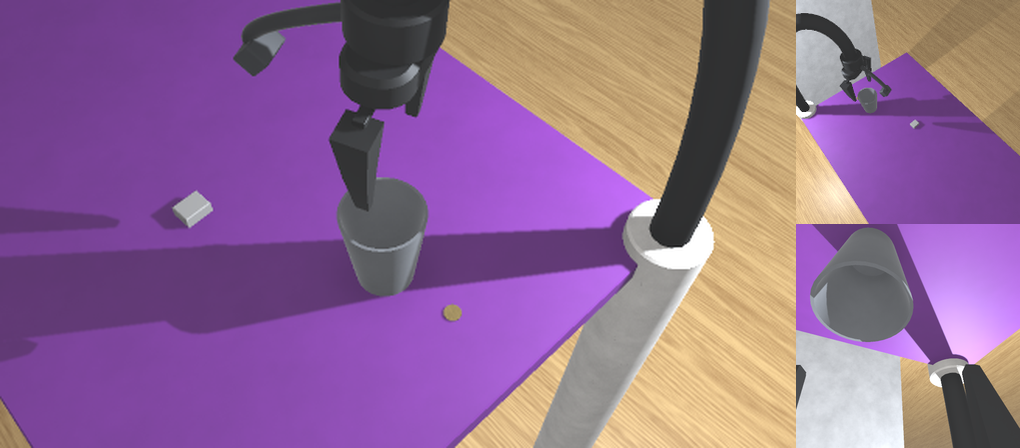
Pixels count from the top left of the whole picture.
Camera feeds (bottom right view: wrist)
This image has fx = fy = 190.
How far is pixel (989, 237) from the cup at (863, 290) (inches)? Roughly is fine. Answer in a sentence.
Pixel (989, 237) and the cup at (863, 290) sit about 6 in from each other.
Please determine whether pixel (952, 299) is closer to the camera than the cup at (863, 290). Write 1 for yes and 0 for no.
0
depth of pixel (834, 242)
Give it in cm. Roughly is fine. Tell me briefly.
Pixel (834, 242) is at a depth of 22 cm.
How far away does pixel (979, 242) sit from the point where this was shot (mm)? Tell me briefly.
The z-distance from the camera to pixel (979, 242) is 236 mm.
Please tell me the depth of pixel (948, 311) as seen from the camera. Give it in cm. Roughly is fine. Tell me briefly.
From the lens, pixel (948, 311) is about 31 cm away.
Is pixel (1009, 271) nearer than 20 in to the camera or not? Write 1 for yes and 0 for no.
1
